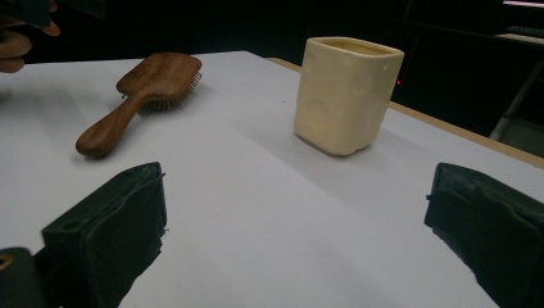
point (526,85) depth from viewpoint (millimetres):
1251
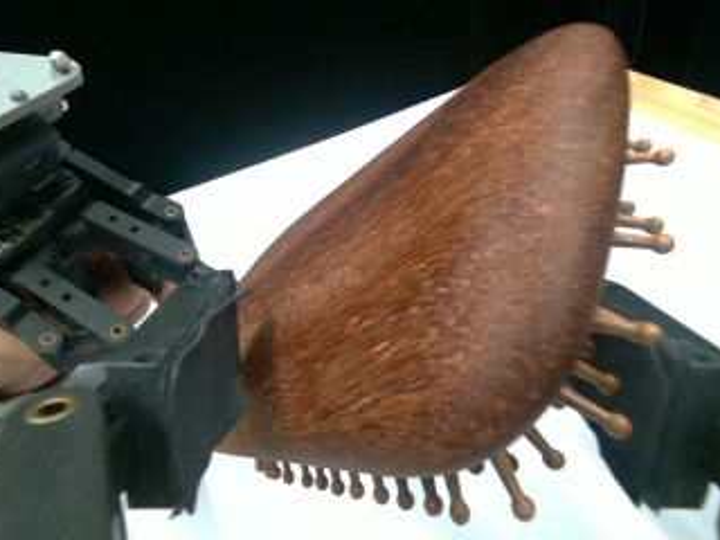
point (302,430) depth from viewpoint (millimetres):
99
